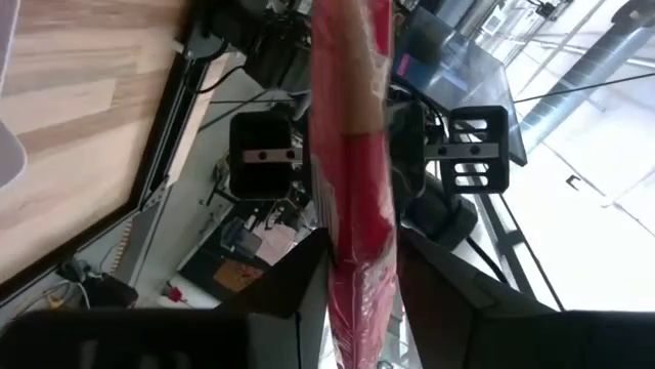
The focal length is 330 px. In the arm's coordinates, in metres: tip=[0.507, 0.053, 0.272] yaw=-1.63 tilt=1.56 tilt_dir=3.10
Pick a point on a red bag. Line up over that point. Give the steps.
Red bag: pixel (352, 185)
Going straight down, the gripper lands: left of the picture
Error right in the picture ≈ 0.017 m
Error up in the picture ≈ 0.009 m
Picture right, in the arm's axes = (cos(yaw), sin(yaw)) = (cos(-1.63), sin(-1.63)) = (-0.059, -0.998)
Picture up, in the arm's axes = (-sin(yaw), cos(yaw)) = (0.998, -0.059)
Move = error right × picture right + error up × picture up = 0.017 × (-0.059, -0.998) + 0.009 × (0.998, -0.059) = (0.008, -0.017) m
New position = tip + move = (0.507, 0.053) + (0.008, -0.017) = (0.515, 0.036) m
Length of the move = √(0.008² + (-0.017)²) = 0.019 m
Lined up already (within 0.02 m)? 0.019 < 0.02, so yes
